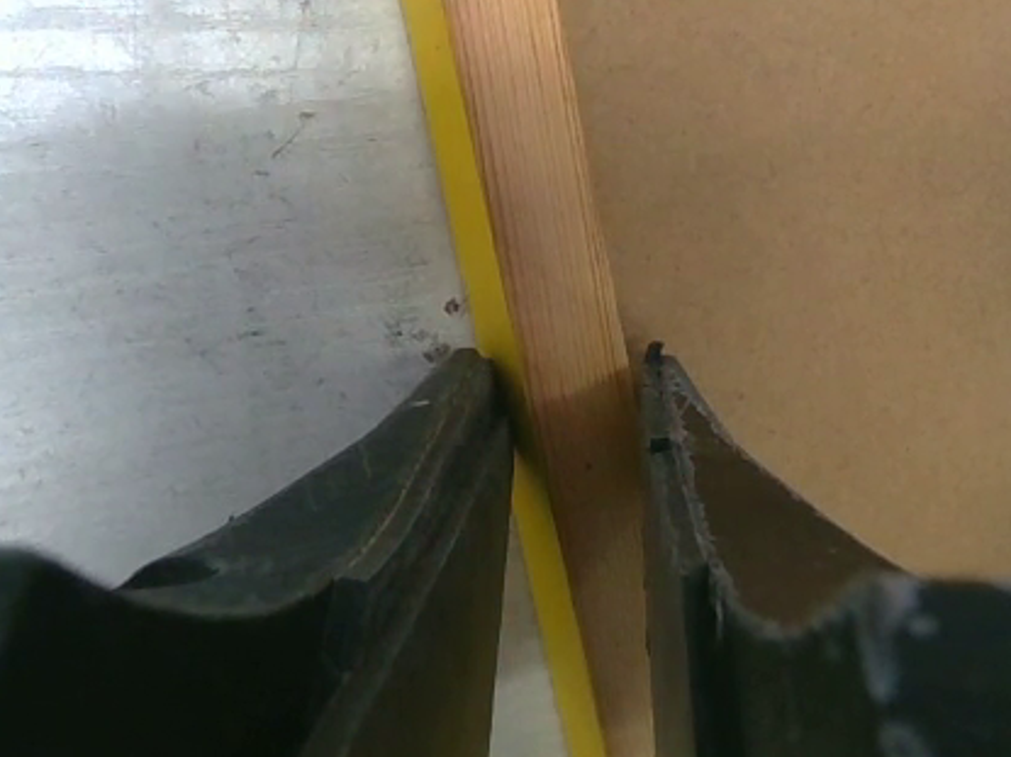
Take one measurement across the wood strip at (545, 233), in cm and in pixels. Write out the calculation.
True span ≈ 1.5 cm
Edge pixels: (495, 243), (598, 223)
Span in pixels = sqrt((598 - 495)^2 + (243 - 223)^2) = 105 px
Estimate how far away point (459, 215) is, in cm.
14.4
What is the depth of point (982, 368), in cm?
18.2
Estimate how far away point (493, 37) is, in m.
0.14
